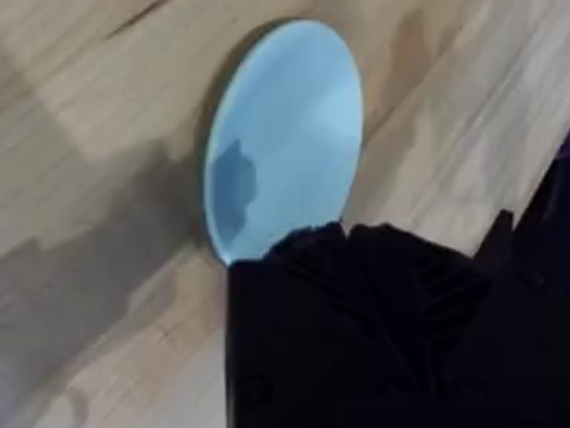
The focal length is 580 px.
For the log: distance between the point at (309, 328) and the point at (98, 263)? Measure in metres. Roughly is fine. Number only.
0.08
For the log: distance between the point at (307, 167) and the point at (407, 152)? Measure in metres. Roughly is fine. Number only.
0.13
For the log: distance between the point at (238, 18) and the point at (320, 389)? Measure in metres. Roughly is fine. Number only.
0.14
